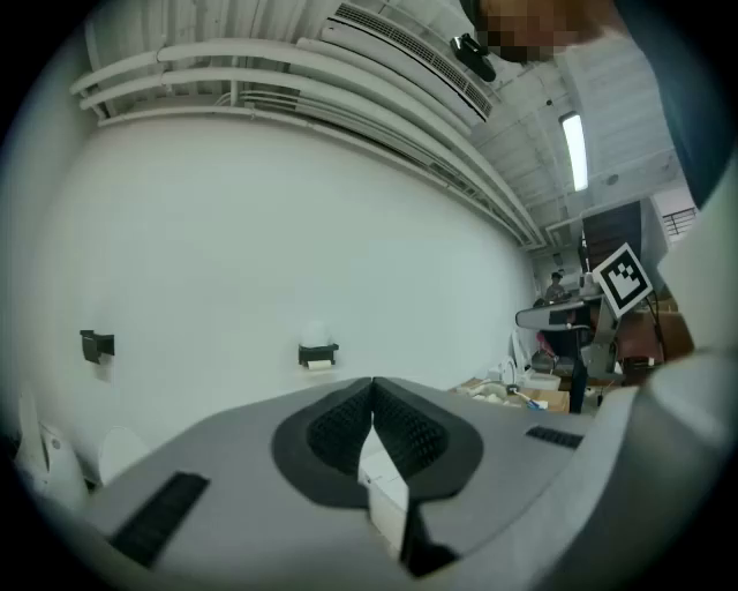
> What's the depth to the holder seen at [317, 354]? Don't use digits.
Twenty-eight inches.
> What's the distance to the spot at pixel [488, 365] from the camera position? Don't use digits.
Fifty-nine inches.
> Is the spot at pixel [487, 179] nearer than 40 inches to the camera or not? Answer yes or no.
No.
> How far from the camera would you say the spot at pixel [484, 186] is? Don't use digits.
Fifty-four inches.
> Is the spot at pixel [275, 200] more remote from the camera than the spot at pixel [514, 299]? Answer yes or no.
No.
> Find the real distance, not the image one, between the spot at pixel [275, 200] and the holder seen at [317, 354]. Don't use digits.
Thirty-one inches.
